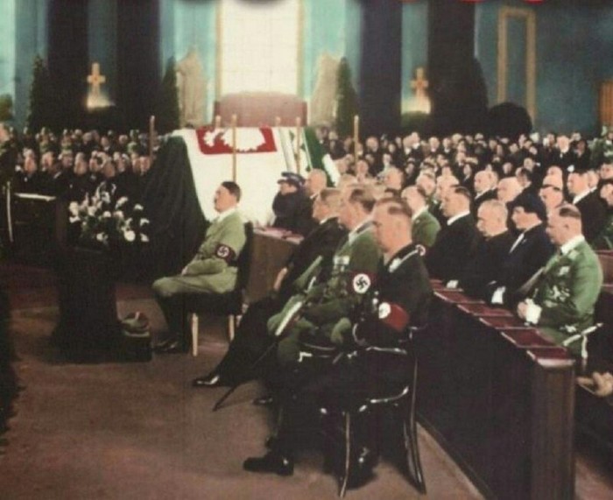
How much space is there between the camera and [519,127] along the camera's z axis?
16422mm

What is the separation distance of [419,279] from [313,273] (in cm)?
165

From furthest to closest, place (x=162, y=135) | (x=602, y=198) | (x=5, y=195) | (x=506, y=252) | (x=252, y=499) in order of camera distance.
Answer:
(x=162, y=135) > (x=5, y=195) > (x=602, y=198) > (x=506, y=252) > (x=252, y=499)

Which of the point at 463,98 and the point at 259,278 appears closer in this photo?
the point at 259,278

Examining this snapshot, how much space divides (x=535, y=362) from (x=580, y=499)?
40.0 inches

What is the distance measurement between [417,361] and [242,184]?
5.17m

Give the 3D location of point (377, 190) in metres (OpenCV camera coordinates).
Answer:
(0.43, -0.36, 6.68)

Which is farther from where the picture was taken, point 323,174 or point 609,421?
point 323,174

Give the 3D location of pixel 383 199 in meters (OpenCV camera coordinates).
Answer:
(0.33, -0.22, 4.78)

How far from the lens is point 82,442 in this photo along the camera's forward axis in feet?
18.2

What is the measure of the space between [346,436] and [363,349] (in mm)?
379

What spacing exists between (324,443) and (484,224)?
5.42 ft

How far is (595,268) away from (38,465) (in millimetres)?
2729

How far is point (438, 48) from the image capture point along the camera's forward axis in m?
17.2

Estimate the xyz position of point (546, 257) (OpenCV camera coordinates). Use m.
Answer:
(1.25, 0.04, 5.83)

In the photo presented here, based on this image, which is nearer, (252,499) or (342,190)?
(252,499)

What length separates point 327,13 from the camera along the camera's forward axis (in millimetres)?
17734

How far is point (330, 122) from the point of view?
16922 millimetres

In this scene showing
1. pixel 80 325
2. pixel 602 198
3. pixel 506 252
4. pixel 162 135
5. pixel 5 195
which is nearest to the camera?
pixel 506 252

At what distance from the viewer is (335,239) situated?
20.6 ft

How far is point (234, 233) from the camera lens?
24.0ft

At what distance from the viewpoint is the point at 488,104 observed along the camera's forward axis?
16703 millimetres

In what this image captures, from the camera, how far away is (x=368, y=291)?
4.89m
